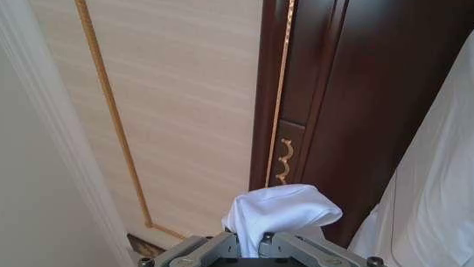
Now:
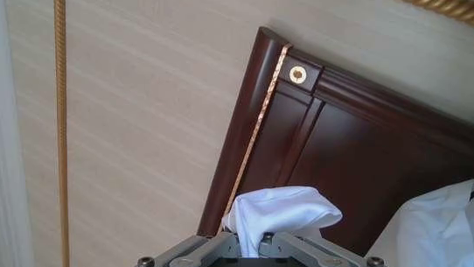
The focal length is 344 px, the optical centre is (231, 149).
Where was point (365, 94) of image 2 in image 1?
out of view
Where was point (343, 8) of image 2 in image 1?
out of view
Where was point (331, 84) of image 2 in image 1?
out of view
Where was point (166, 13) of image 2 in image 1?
out of view
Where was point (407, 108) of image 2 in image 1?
out of view
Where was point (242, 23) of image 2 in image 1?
out of view
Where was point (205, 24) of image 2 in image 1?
out of view
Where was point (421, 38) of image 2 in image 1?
out of view
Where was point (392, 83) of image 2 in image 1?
out of view
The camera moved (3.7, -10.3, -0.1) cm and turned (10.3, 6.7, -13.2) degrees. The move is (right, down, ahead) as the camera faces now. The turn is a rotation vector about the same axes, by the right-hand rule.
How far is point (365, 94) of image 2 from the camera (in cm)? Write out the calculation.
Match in image 1: out of view, so can't triangulate
Depth ≈ 43.9 cm
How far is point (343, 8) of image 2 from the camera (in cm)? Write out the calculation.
Match in image 1: out of view, so can't triangulate
Depth ≈ 45.4 cm
